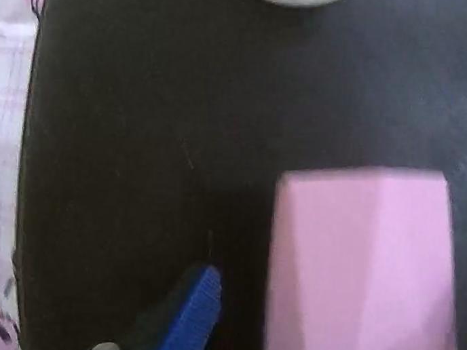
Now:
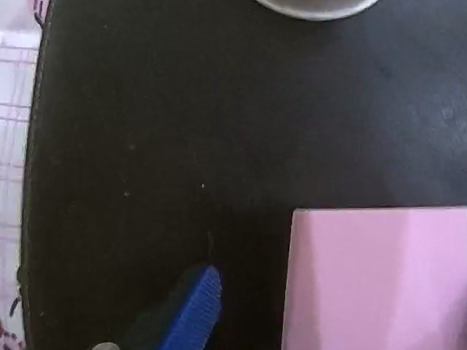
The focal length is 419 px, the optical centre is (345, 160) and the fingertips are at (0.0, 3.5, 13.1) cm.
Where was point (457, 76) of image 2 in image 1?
[436, 58]
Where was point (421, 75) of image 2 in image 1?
[402, 58]
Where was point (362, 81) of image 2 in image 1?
[344, 65]
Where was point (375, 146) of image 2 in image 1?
[358, 128]
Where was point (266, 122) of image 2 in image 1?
[253, 108]
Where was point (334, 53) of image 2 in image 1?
[318, 41]
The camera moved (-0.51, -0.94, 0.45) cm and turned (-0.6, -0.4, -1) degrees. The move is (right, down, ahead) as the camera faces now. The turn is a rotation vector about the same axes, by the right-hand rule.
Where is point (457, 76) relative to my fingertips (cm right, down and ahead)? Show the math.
Match in image 1: (436, 58)
Lens distortion: small
Without the rotation = (436, 58) rotated by (0.6, 0.4, 1) degrees = (441, 55)
Disparity in y = 55 - 76 = -21 px
Pixels from centre = 55 - 160 = -105 px
Depth = (focal length · move down - pixels from centre · move ahead) / disparity = (419 · (-0.94) - (-105) · 0.45) / (-21) = (-393.86 - (-47.25)) / (-21) = -346.61 / (-21) = 16.5 cm
Right of the camera ≈ 4.6 cm
Down from the camera ≈ -3.4 cm
From the fingertips = (right, down, depth) - fingertips = (4.6, -3.4, 16.5) - (0.0, 3.5, 13.1) = (4.6, -6.9, 3.4) cm
Would closing now pinch that exact spot? no
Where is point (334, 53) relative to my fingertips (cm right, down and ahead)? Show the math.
Match in image 1: (318, 41)
Lens distortion: too large to triangulate
Depth ≈ 14.7 cm
Right of the camera = (x - centre x) · depth / focal length = (334 - 345) · 14.7 / 419 = -0.4 cm
Down from the camera = (y - centre y) · depth / focal length = (53 - 160) · 14.7 / 419 = -3.8 cm
From the fingertips = (right, down, depth) - fingertips = (-0.4, -3.8, 14.7) - (0.0, 3.5, 13.1) = (-0.4, -7.3, 1.6) cm
Would closing now pinch that exact spot? no
